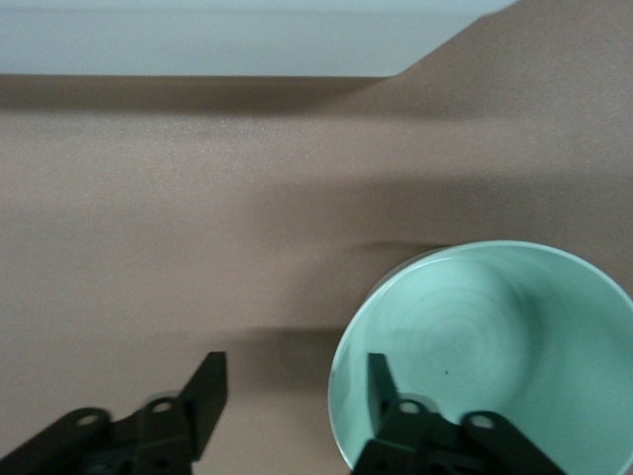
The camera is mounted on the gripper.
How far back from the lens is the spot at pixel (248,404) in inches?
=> 7.7 inches
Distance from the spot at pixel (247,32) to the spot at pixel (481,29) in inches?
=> 4.3 inches
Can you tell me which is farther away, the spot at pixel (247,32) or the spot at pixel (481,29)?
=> the spot at pixel (481,29)
